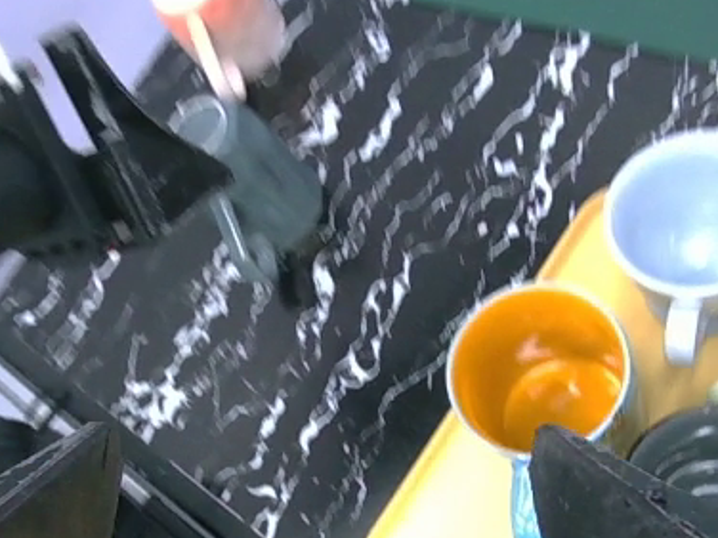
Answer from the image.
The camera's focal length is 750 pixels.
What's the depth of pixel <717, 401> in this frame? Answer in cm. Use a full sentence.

The distance between the lens and pixel <717, 401> is 34.6 cm.

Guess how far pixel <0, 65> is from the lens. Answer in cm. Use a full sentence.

The range from the camera to pixel <0, 65> is 32.6 cm.

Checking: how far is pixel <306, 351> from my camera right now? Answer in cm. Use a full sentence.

The z-distance from the camera to pixel <306, 351> is 53.5 cm.

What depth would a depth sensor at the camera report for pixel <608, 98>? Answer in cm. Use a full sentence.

From the lens, pixel <608, 98> is about 52.2 cm away.

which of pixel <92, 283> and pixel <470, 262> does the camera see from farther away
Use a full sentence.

In terms of distance to the camera, between pixel <92, 283> and pixel <470, 262> the larger belongs to pixel <92, 283>.

